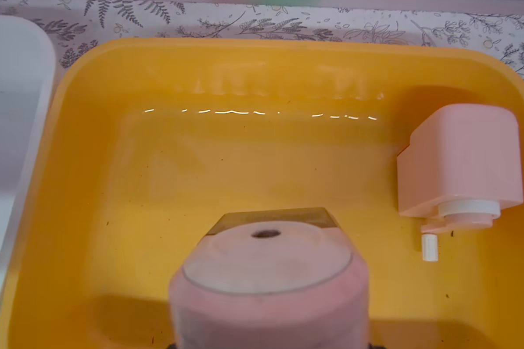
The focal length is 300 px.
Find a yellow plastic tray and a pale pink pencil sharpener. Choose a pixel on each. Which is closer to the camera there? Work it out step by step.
Yellow plastic tray: pixel (192, 130), depth ≈ 28.9 cm
Pale pink pencil sharpener: pixel (461, 158), depth ≈ 19.2 cm
Compare the depths: 19.2 < 28.9
Answer: pale pink pencil sharpener
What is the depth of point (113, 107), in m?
0.272
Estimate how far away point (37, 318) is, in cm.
20.5
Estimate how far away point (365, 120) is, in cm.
28.4
